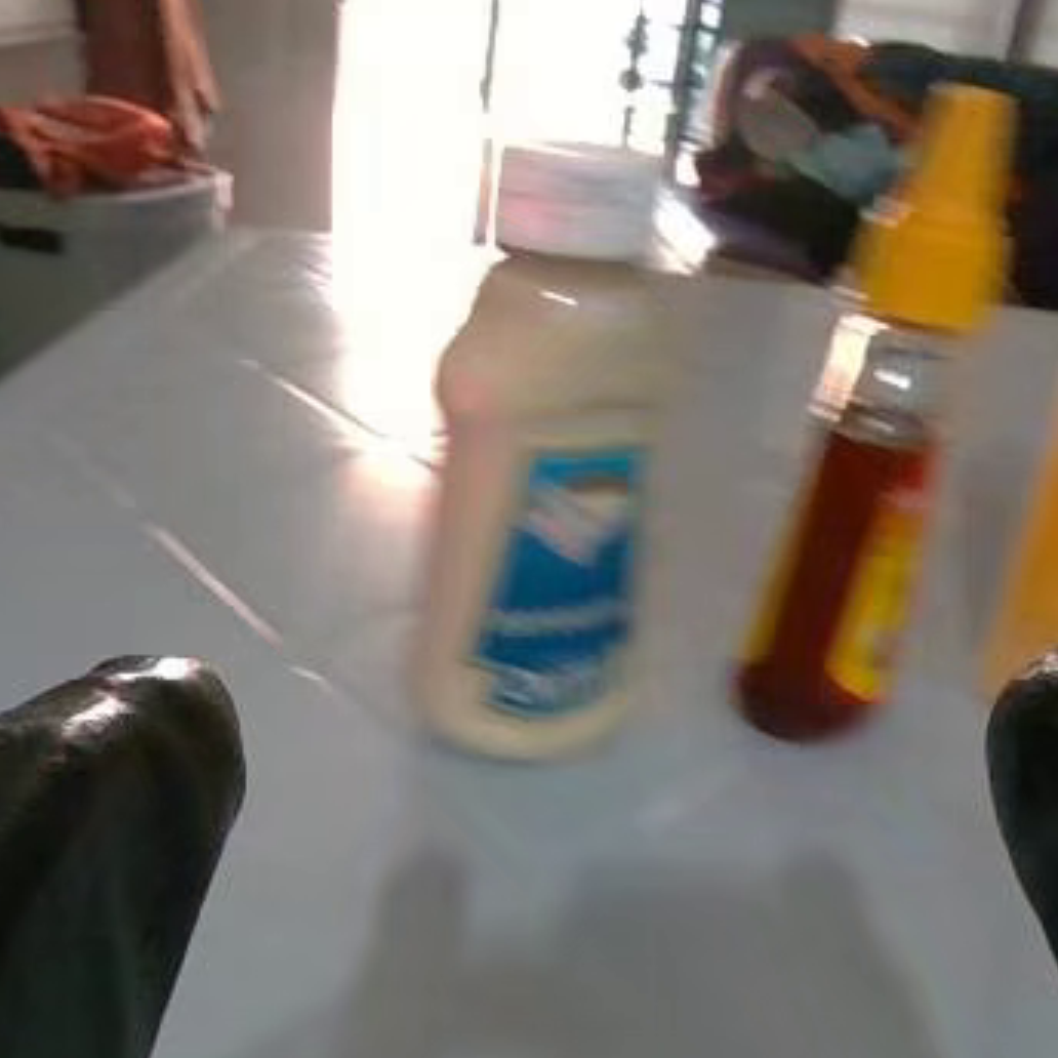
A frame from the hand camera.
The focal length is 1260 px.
Query: Move the sauce bottle @ x=819, y=662, not the camera: which way, horizontally, gets it centred in the image?
Result: left
Query: Horizontally in the photo, is the path from the white bottle @ x=552, y=379 to the sauce bottle @ x=819, y=662 to the right or to the left?
Result: right
Query: Starting at the sauce bottle @ x=819, y=662 in the picture, would you move down or up to reach the white bottle @ x=552, y=379?
Result: up
